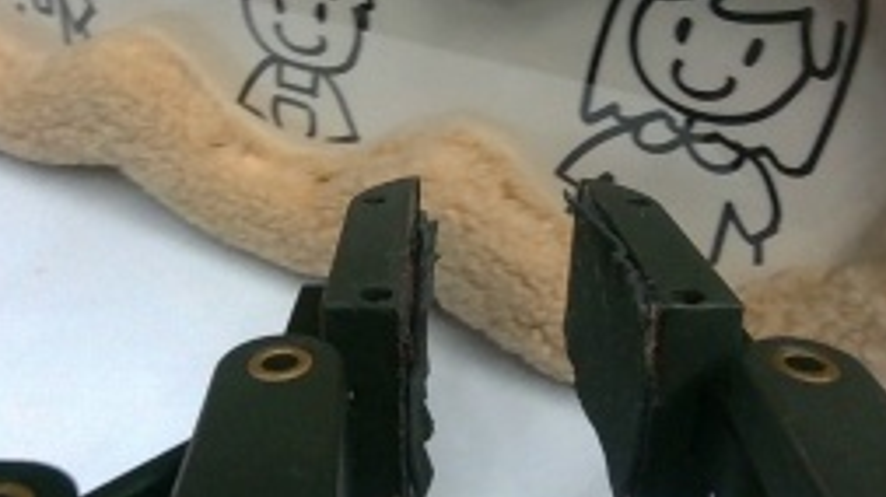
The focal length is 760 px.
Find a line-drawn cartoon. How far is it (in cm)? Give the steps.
Location: (733, 43)
Edge pixels: (600, 38), (835, 121)
Span in the image = sqrt((835 - 600)^2 + (121 - 38)^2) = 249 px
Real span: about 4.4 cm
Distance from the camera = focal length * real span / span in the image = 760 * 4.4 / 249 = 13.4 cm
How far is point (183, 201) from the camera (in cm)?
18.5
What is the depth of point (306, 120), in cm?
18.1
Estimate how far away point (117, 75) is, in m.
0.179
